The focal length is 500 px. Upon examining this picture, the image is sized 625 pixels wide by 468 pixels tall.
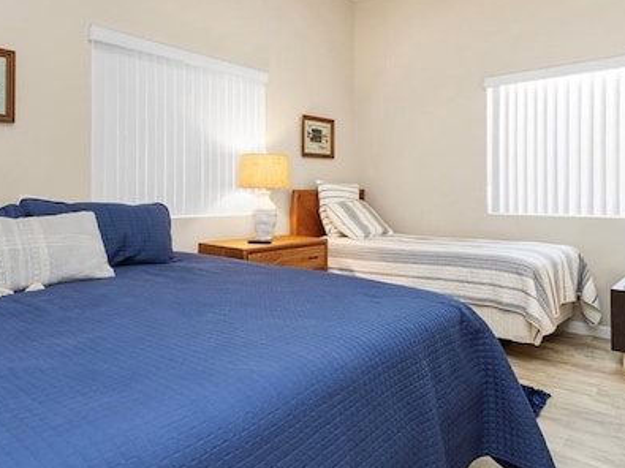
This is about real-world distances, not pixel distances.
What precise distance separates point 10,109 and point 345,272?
232 cm

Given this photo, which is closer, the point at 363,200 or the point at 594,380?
the point at 594,380

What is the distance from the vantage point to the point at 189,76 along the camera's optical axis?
3.15m

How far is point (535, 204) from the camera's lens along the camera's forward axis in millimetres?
3770

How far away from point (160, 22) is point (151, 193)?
1050 mm

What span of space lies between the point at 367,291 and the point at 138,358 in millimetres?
865

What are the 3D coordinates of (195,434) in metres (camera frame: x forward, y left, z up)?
(0.81, 0.19, -0.32)

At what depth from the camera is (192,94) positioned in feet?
10.4

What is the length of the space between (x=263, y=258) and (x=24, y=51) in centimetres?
171

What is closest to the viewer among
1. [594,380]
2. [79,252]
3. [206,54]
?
[79,252]

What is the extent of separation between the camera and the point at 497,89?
3.85 metres

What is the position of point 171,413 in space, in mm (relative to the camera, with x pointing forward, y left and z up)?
(832, 236, -296)

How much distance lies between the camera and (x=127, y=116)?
282 centimetres

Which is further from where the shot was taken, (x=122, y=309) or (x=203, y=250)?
(x=203, y=250)

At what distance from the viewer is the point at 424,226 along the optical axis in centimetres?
430

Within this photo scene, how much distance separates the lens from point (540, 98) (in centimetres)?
369

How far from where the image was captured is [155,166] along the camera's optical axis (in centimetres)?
300

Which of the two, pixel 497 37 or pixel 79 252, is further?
pixel 497 37

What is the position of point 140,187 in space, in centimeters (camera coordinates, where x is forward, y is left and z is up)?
(291, 104, 28)

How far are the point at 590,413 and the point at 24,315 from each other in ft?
7.61

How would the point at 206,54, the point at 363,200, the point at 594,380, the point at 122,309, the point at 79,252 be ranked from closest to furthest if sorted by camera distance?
1. the point at 122,309
2. the point at 79,252
3. the point at 594,380
4. the point at 206,54
5. the point at 363,200

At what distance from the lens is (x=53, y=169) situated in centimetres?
248

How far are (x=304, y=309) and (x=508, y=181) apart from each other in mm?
2905
